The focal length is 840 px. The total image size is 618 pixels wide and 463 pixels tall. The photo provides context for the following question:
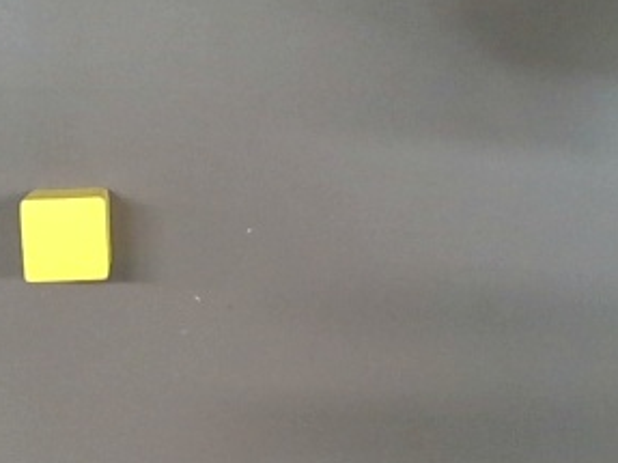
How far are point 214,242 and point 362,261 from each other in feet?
0.322

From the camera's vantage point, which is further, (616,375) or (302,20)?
(616,375)

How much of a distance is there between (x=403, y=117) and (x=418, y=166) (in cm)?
3.3

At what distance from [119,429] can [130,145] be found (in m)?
0.192

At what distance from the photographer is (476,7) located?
54.1cm

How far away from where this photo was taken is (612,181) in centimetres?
57.5

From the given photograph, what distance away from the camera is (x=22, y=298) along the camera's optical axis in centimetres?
52.3

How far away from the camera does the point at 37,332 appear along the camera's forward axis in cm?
52.8

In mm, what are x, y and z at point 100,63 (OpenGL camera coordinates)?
(-128, 103, -507)

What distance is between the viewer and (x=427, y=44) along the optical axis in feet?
1.771

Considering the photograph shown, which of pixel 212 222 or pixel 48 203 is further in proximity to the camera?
pixel 212 222

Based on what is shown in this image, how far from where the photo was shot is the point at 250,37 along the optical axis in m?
0.521

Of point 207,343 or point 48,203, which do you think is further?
point 207,343

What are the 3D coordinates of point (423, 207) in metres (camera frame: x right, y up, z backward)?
(0.072, 0.014, -0.557)

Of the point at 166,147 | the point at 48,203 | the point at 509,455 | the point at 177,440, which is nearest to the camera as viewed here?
the point at 48,203

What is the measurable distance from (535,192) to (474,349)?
111 millimetres

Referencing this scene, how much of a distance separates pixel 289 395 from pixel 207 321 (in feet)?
0.250

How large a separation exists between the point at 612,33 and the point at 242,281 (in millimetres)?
277

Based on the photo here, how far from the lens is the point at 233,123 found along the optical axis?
52.8 centimetres

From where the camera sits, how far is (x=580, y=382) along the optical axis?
23.50 inches

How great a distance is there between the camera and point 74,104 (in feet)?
1.670

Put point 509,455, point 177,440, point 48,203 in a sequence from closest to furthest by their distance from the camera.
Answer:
point 48,203
point 177,440
point 509,455

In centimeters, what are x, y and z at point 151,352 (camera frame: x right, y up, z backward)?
(-10.5, -8.0, -54.4)
